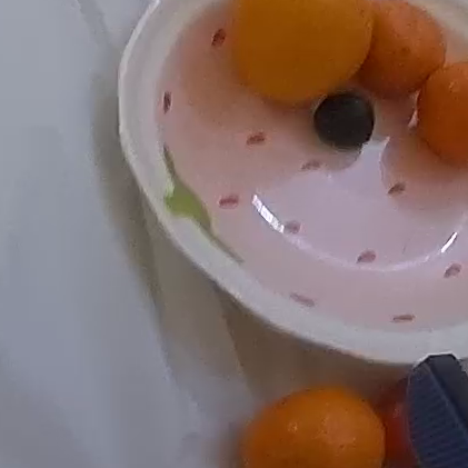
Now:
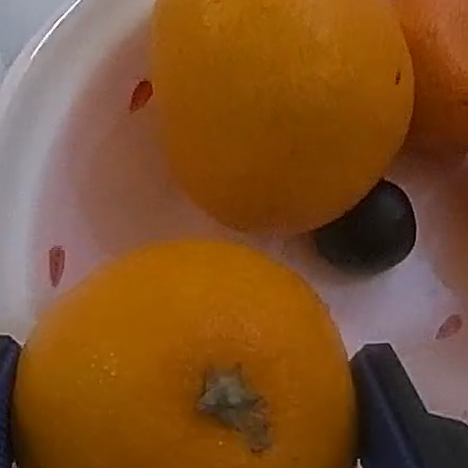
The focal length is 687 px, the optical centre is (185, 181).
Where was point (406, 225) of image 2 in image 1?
[368, 119]
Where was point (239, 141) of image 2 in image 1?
[280, 32]
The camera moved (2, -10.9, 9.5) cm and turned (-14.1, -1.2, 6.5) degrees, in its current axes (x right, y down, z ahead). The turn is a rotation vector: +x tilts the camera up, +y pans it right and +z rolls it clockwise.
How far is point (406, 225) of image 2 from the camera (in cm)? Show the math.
In image 1: (368, 119)
Lens distortion: too large to triangulate
Depth ≈ 15.8 cm
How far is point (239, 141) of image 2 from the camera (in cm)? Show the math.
In image 1: (280, 32)
Lens distortion: small
Without the rotation = (280, 32) rotated by (14.1, 1.2, -6.5) degrees = (275, -172)
Shift in y = -172 − 141 = -313 px
Pixels from centre = -172 − 181 = -353 px
Depth = (focal length × move down − pixels from centre × move ahead) ÷ shift = (687 × (-10.9) − (-353) × 9.5) ÷ (-313) = (-7488.3 − (-3353.5)) ÷ (-313) = -4134.8 ÷ (-313) = 13.2 cm
